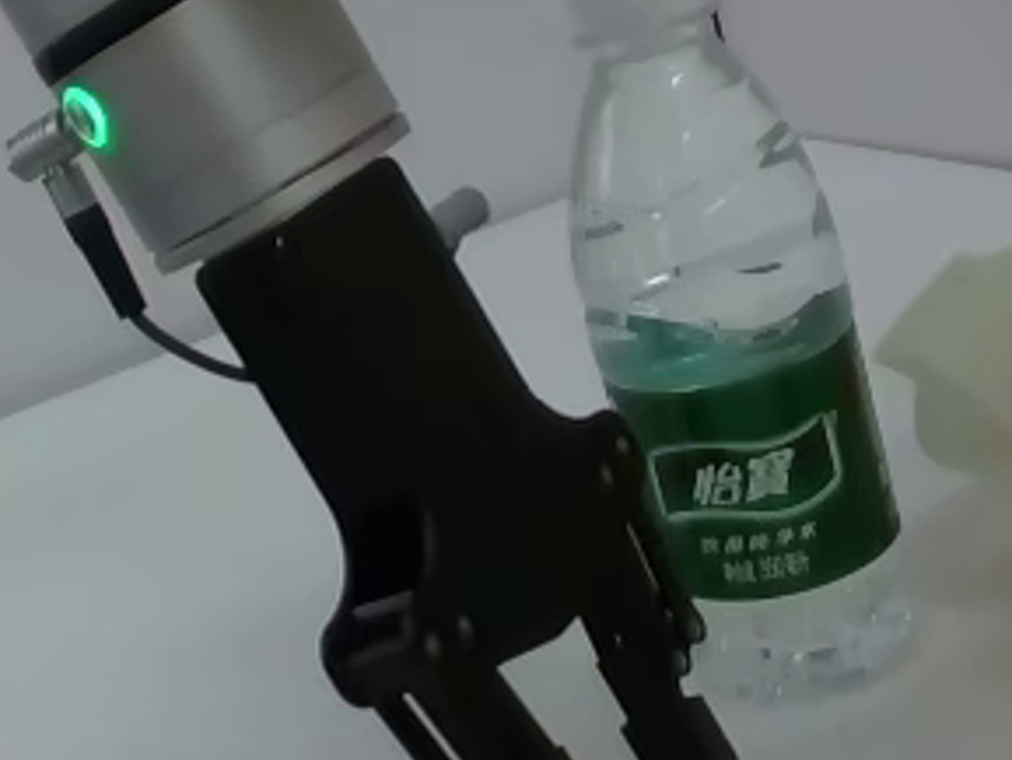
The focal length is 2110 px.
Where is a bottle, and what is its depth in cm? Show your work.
Pixel: (705, 253)
Endpoints: (592, 344), (844, 284)
Span in pixels = sqrt((844 - 592)^2 + (344 - 284)^2) = 259 px
Real span ≈ 5.7 cm
Depth = focal length * real span / span in pixels = 2110 * 5.7 / 259 = 46.4 cm
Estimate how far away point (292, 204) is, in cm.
37.5
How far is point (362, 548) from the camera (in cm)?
39.4
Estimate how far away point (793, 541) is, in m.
0.472
